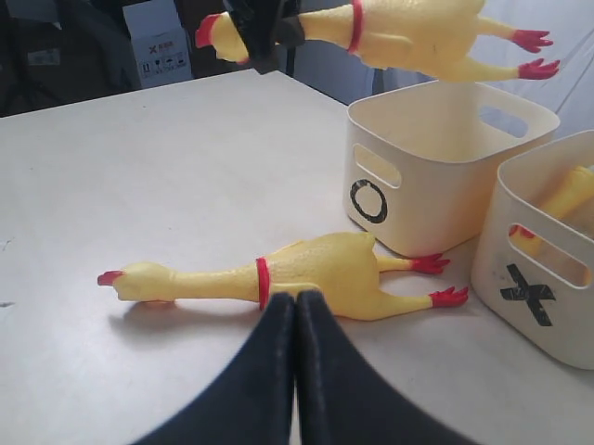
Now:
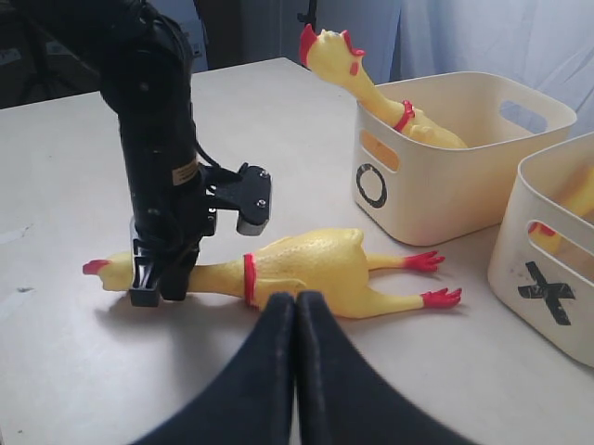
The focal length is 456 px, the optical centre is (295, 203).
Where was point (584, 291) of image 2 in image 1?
[563, 292]
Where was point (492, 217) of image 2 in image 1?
[474, 220]
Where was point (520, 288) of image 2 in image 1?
[502, 291]
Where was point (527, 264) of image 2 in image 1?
[508, 267]
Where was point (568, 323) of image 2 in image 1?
[549, 323]
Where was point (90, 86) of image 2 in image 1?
[73, 97]
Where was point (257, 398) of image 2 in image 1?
on the gripper
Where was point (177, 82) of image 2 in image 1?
moved
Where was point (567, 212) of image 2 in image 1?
[545, 215]
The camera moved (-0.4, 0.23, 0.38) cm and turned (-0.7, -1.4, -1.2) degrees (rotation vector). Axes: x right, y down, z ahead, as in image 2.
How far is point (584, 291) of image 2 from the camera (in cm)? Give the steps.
Same point in image 1: (563, 292)
Lens distortion: small
Without the rotation = (563, 292) rotated by (0.7, 1.4, 1.2) degrees = (576, 293)
Disparity in x = 576 - 584 = -8 px, too small to triangulate
Estimated depth ~ 39.3 cm
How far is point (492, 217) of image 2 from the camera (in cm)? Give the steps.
Same point in image 1: (474, 220)
Lens distortion: small
Without the rotation = (474, 220) rotated by (0.7, 1.4, 1.2) degrees = (487, 218)
Disparity in x = 487 - 492 = -5 px, too small to triangulate
Estimated depth ~ 54.4 cm
